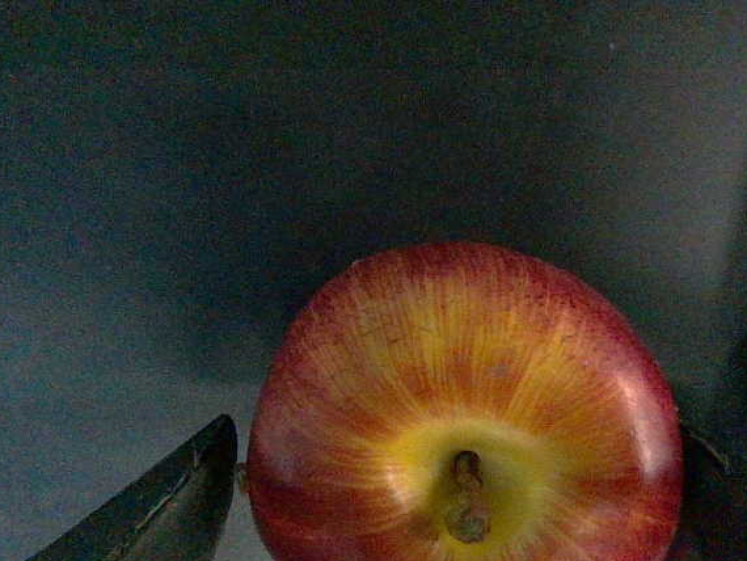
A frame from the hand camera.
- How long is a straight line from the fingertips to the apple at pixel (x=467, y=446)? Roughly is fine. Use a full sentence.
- The straight-line distance between the gripper tips and the apple at pixel (x=467, y=446) is 2 centimeters.
